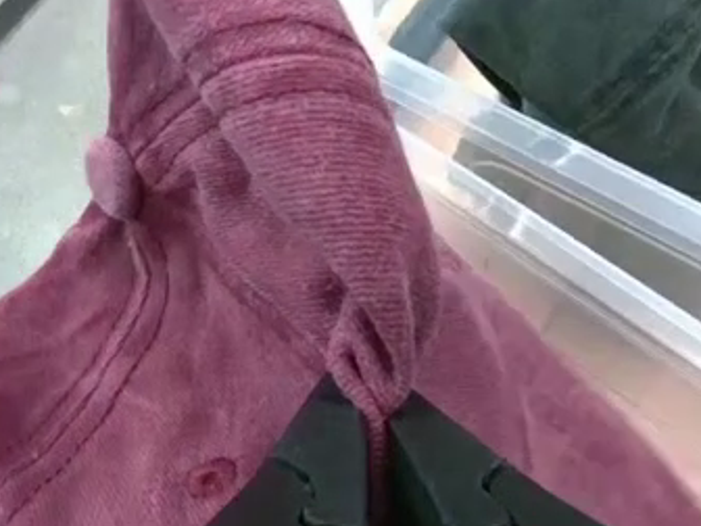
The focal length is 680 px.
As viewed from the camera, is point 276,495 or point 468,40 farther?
point 468,40

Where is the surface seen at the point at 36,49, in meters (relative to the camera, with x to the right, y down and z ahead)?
(-0.712, -0.484, 1.501)

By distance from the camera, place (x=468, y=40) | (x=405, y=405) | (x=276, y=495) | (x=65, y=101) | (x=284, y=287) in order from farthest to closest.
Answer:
(x=65, y=101) > (x=468, y=40) > (x=284, y=287) > (x=405, y=405) > (x=276, y=495)

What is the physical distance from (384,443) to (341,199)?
1.38 inches

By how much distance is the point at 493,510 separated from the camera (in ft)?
0.212

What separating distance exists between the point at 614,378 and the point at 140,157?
0.891 feet

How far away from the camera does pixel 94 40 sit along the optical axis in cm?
149.5

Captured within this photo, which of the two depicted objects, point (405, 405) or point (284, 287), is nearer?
point (405, 405)

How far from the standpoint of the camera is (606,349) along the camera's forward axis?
32.9 cm

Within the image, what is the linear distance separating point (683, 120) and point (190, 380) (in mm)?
172

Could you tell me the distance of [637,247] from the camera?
0.757 ft

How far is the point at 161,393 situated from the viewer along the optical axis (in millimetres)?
117

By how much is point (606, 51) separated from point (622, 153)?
3.3 cm

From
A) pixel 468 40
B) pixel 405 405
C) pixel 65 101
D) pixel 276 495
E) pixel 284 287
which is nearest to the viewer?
pixel 276 495

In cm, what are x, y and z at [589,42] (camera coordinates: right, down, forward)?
(7.0, -6.5, 20.6)

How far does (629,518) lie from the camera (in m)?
0.107

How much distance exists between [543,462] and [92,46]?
1593 millimetres

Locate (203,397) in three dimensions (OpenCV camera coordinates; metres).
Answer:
(-0.026, 0.024, 0.116)

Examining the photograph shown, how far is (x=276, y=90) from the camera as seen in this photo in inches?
3.95

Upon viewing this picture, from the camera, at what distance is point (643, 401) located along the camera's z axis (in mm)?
321

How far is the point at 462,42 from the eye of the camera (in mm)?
219

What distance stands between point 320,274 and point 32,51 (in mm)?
1637

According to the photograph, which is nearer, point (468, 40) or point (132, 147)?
point (132, 147)
